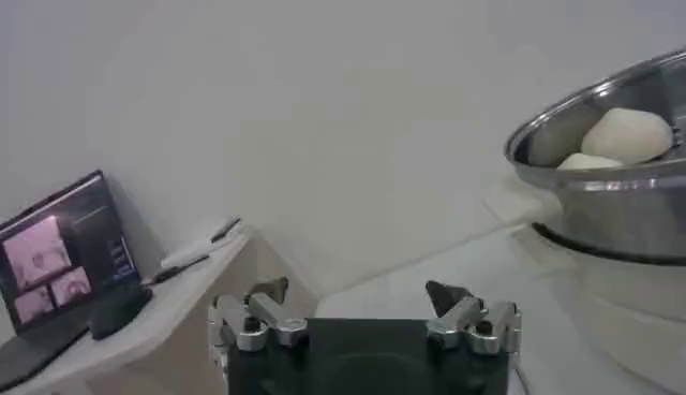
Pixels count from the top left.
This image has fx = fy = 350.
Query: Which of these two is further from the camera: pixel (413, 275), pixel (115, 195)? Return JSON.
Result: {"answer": "pixel (115, 195)"}
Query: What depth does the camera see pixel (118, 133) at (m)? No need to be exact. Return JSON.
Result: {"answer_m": 0.73}
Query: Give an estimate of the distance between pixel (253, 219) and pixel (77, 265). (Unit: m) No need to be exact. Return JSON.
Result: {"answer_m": 0.42}
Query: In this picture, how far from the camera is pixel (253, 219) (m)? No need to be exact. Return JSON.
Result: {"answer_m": 0.74}
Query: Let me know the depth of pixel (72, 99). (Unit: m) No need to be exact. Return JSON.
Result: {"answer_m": 0.73}
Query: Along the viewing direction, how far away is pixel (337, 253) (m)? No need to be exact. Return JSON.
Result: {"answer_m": 0.74}
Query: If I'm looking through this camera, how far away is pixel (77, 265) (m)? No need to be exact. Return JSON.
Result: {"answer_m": 0.78}
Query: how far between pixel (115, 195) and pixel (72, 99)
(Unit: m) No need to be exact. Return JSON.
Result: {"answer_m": 0.21}
